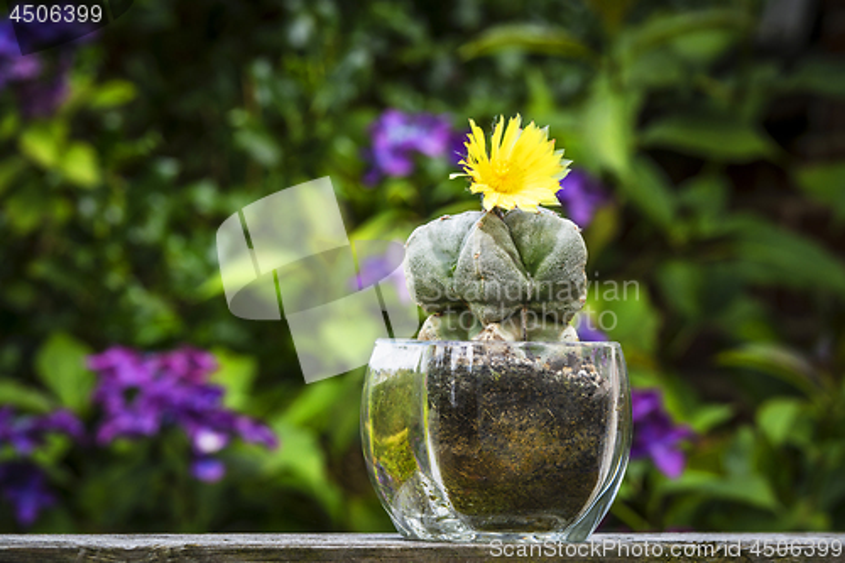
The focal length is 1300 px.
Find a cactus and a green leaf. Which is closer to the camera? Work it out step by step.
Cactus: pixel (502, 247), depth ≈ 44.2 cm
Green leaf: pixel (710, 137), depth ≈ 101.2 cm
Comparison: 44.2 < 101.2
Closer: cactus
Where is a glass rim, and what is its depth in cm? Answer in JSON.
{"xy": [499, 344], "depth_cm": 43.4}
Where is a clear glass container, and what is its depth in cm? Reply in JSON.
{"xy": [497, 438], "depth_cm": 43.1}
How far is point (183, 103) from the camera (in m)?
1.136
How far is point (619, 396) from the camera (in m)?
0.451
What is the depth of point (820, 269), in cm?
94.5
